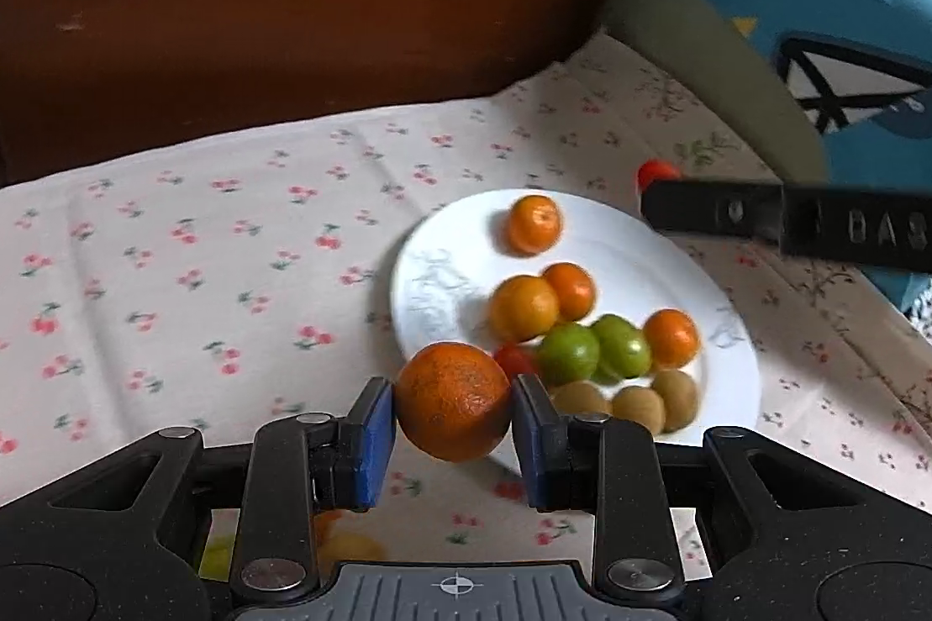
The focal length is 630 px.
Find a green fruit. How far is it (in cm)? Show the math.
Location: (566, 355)
Opposite edges: (536, 360), (598, 344)
Size in the image = √((598 − 536)² + (360 − 344)²) = 64 px
Real size ≈ 3.0 cm
Depth = focal length × real size ÷ size in the image = 630 × 3.0 ÷ 64 = 29.5 cm
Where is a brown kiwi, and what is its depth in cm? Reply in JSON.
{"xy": [674, 386], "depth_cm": 28.2}
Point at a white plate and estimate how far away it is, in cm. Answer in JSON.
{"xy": [450, 268], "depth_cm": 32.9}
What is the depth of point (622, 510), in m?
0.07
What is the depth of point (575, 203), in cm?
39.3
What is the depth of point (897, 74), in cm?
28.2
